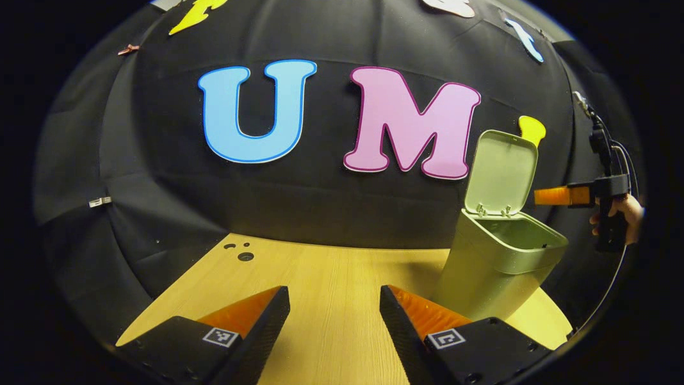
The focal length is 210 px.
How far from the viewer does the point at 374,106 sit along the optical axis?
0.446 metres

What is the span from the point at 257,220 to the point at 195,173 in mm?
264

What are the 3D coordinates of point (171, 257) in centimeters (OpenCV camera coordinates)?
(-65.9, 28.3, 55.4)

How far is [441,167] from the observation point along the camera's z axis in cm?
50.0

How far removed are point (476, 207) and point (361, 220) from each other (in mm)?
325

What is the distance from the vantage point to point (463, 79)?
1.305ft

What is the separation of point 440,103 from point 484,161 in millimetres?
209

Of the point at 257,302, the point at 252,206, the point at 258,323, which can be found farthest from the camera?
the point at 252,206

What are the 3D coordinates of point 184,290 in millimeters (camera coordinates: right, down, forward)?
(-414, 292, 363)

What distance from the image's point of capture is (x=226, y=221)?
2.036 ft

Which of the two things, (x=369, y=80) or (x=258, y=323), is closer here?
(x=258, y=323)

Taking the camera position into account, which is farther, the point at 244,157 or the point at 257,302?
the point at 244,157

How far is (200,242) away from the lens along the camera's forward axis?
628mm

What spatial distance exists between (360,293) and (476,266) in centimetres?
30.0

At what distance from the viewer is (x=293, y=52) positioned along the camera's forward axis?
1.261 ft

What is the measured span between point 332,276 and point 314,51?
2.199ft

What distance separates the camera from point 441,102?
432 millimetres

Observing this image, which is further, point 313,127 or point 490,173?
point 313,127

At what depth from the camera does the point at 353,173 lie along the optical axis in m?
0.522

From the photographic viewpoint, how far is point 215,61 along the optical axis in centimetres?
37.0

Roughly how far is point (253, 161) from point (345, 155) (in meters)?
0.242

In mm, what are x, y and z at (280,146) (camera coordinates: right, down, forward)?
(-151, -132, 483)

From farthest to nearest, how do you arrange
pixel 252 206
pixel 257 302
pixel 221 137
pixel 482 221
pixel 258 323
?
pixel 252 206, pixel 221 137, pixel 482 221, pixel 257 302, pixel 258 323
